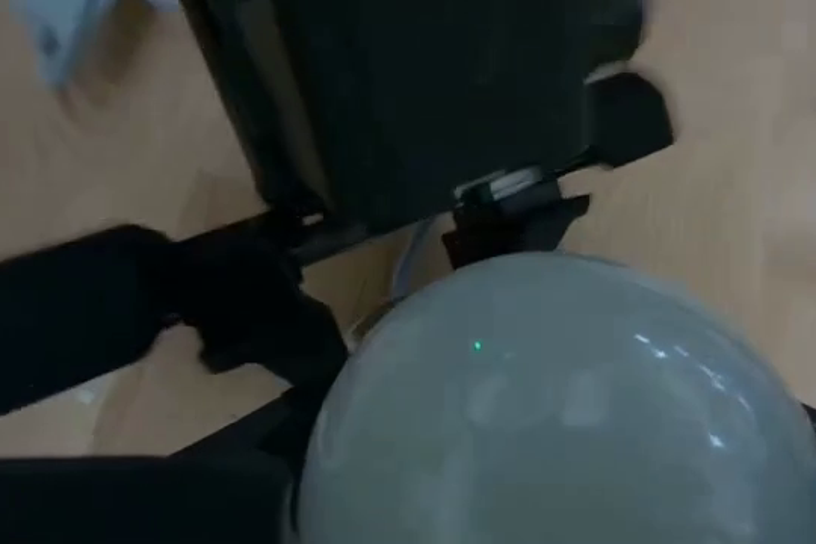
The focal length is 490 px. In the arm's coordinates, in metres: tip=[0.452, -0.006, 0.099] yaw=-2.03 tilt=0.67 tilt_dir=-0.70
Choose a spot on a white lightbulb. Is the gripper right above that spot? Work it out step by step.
White lightbulb: pixel (559, 408)
Where the gripper would land: (518, 358)
Offset right in the picture ≈ -0.010 m (as if seen from straight overhead; perspective puts the point's pixel right of the landing spot)
Offset up in the picture ≈ -0.012 m
Picture right, in the arm's axes = (cos(yaw), sin(yaw)) = (cos(-2.03), sin(-2.03)) = (-0.443, -0.896)
Picture up, in the arm's axes = (-sin(yaw), cos(yaw)) = (0.896, -0.443)
Move = offset right × picture right + offset up × picture up = -0.010 × (-0.443, -0.896) + (-0.012) × (0.896, -0.443) = (-0.006, 0.014) m
Goal = tip + move = (0.452, -0.006) + (-0.006, 0.014) = (0.446, 0.008) m
Distance to move = √((-0.006)² + 0.014²) = 0.015 m
Lined up (within 0.02 m)? 0.015 < 0.02, so yes
